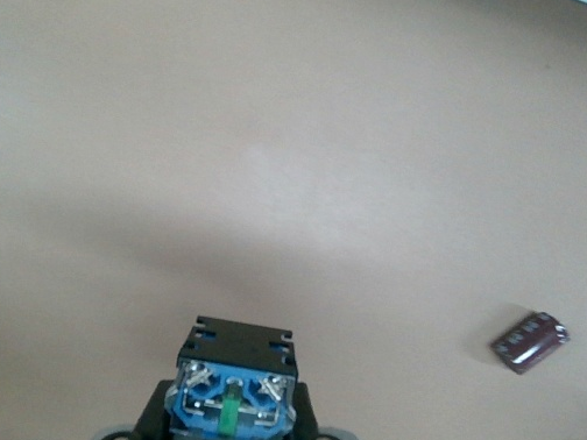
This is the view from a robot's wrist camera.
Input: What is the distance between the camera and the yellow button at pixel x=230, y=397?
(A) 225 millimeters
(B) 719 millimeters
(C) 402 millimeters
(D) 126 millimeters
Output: D
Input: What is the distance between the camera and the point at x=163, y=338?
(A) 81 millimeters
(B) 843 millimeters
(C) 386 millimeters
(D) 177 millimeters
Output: C
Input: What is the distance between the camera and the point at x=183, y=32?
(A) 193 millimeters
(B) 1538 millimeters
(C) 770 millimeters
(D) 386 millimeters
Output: D
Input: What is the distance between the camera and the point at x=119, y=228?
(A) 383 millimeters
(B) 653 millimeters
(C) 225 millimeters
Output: A
